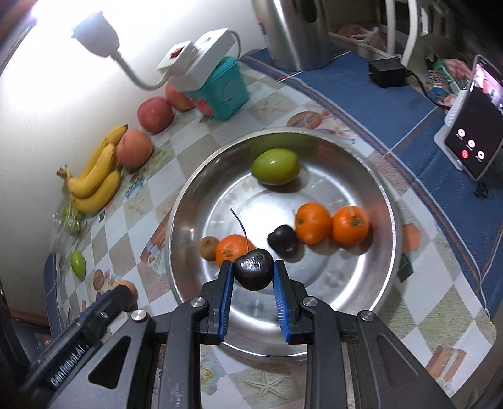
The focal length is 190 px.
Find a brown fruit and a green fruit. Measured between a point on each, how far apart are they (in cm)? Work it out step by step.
Brown fruit: at (207, 247), depth ≈ 19.3 cm
Green fruit: at (276, 166), depth ≈ 18.8 cm
Gap across the image ≈ 10.8 cm
Depth gap = 19.3 - 18.8 = 0.5 cm
Straight-line distance = √(gap across the image² + depth gap²) = √(10.8² + 0.5²) = 10.8 cm
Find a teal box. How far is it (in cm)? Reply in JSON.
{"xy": [222, 94], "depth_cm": 23.8}
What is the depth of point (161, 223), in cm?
25.2
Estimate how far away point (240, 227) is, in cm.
21.3
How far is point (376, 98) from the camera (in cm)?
21.0
